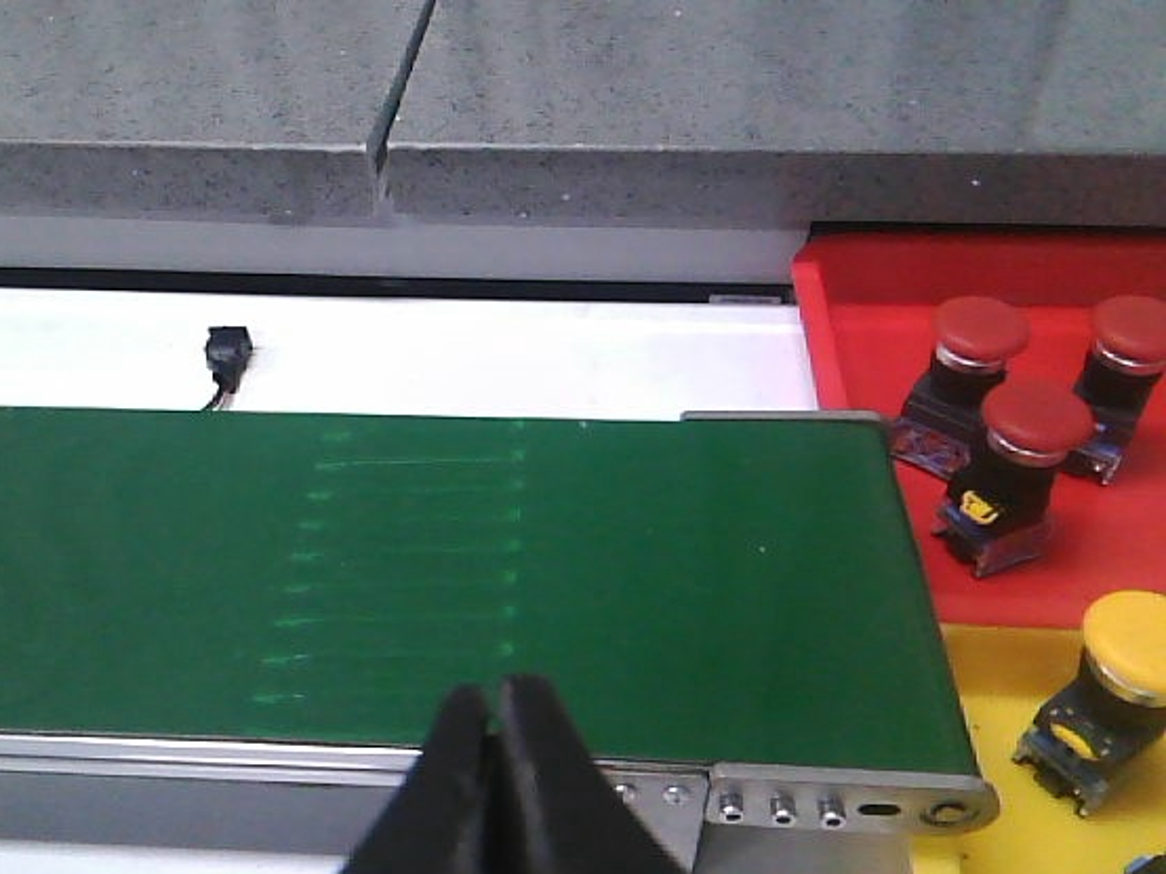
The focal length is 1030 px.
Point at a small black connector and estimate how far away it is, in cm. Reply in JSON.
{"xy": [228, 348], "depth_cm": 54.0}
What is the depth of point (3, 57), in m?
0.603
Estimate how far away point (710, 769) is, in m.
0.301
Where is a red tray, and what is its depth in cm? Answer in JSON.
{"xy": [868, 289], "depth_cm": 55.2}
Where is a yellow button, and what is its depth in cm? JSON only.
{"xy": [1127, 622], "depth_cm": 31.9}
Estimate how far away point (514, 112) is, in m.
0.531
